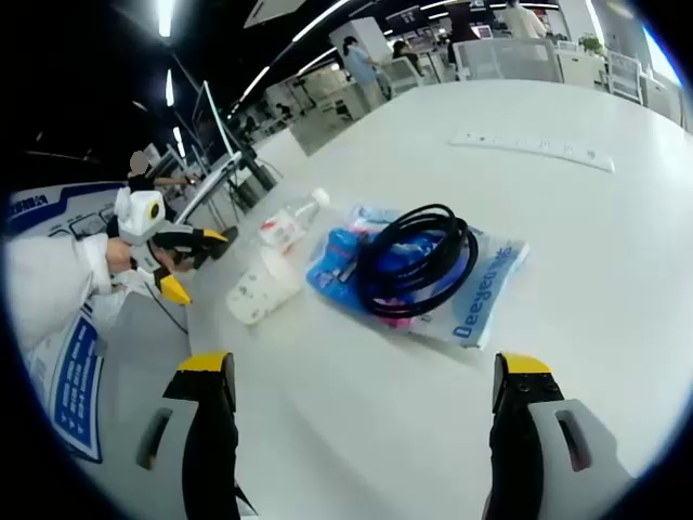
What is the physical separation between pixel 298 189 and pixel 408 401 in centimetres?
49.2

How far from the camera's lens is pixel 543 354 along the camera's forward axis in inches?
4.45

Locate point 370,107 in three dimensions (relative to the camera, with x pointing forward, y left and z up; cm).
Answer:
(319.9, -18.6, 237.4)

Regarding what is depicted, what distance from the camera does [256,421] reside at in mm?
172

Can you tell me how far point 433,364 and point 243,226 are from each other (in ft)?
1.782

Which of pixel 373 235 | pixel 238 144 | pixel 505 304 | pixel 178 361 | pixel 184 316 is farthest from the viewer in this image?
pixel 238 144

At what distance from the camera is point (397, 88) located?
237.8 centimetres

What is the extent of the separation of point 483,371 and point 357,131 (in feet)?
2.267

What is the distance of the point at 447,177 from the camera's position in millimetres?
293

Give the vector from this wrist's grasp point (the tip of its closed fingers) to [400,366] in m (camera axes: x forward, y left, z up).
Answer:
(0.036, -0.021, -0.034)

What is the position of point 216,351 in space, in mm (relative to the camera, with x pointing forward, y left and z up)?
(271, 215, -147)

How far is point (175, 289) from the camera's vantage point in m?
0.212

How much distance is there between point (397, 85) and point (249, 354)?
10.417 ft

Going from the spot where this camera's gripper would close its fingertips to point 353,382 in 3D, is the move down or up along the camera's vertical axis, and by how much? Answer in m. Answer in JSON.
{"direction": "down", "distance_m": 0.053}

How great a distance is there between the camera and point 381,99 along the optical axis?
2992 millimetres

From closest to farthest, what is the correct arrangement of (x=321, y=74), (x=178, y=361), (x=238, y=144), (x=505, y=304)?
(x=505, y=304)
(x=178, y=361)
(x=238, y=144)
(x=321, y=74)

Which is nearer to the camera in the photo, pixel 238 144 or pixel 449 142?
pixel 449 142

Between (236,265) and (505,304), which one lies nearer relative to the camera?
(505,304)

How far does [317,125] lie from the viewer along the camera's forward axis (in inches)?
167.48

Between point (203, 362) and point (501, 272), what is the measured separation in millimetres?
197

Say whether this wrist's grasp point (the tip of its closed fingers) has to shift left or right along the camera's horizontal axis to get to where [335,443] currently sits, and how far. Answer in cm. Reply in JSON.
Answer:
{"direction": "left", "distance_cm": 3.1}

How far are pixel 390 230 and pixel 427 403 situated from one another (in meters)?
0.156

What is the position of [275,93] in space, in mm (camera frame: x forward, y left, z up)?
(3907, 1850, 3520)

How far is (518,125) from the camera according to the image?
30.7 centimetres

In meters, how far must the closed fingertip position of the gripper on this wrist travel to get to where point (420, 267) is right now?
0.064

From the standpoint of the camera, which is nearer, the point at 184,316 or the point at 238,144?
the point at 184,316

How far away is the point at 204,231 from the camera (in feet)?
1.069
